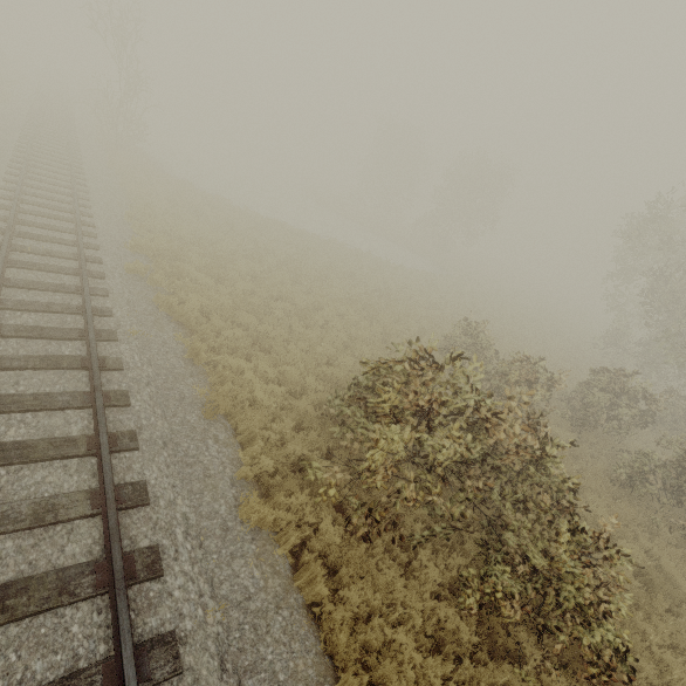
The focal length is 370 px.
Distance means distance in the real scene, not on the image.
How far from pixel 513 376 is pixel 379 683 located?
9.06 meters

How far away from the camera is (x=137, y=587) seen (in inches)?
168

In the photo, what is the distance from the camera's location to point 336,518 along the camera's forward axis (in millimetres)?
6685

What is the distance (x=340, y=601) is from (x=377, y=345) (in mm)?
9357

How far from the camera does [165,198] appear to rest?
20.2 metres

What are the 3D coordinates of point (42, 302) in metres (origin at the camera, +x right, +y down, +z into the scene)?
(-6.39, -0.86, 8.05)

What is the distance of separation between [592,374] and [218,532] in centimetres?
1424

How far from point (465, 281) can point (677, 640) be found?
3118cm

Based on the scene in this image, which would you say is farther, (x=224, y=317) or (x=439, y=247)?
(x=439, y=247)

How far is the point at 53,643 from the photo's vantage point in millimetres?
3603

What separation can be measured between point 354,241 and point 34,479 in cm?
3123

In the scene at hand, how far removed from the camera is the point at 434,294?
83.8 ft

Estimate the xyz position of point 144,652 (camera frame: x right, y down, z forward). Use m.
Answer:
(-2.01, 3.14, 3.73)

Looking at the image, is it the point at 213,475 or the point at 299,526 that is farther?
the point at 299,526

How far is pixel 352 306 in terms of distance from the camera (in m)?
16.5

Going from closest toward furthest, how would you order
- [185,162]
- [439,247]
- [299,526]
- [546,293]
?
[299,526]
[185,162]
[439,247]
[546,293]

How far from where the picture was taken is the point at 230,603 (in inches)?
181

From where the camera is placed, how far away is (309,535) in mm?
6263

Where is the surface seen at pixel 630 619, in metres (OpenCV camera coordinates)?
(5.50, 5.30, 7.00)

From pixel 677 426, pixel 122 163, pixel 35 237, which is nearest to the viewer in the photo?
pixel 35 237

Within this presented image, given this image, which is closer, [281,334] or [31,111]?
[281,334]

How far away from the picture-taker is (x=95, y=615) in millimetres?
3900
